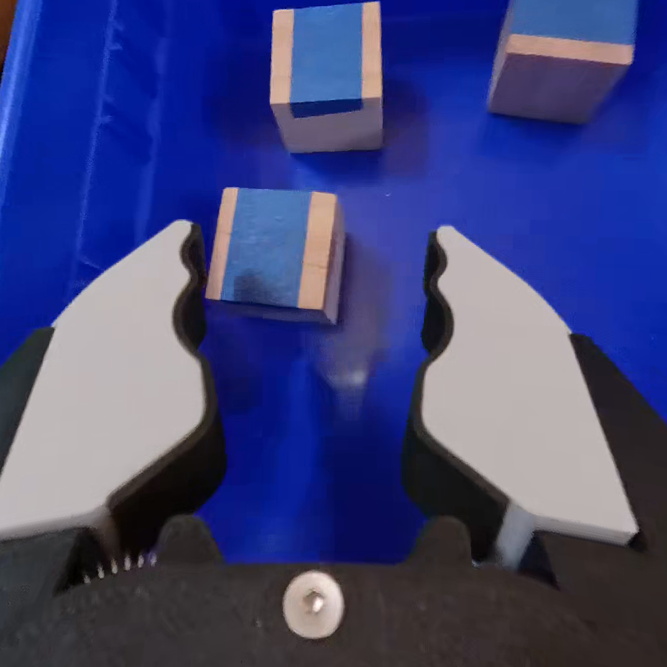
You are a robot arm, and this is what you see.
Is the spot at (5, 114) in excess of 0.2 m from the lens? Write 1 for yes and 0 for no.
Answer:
0
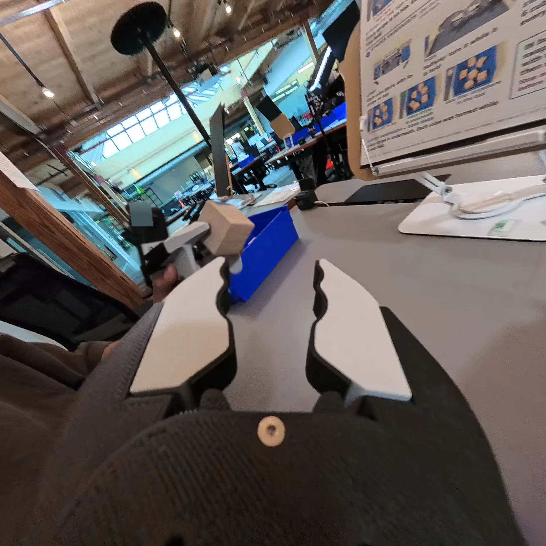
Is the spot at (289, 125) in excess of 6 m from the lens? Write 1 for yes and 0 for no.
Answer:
0
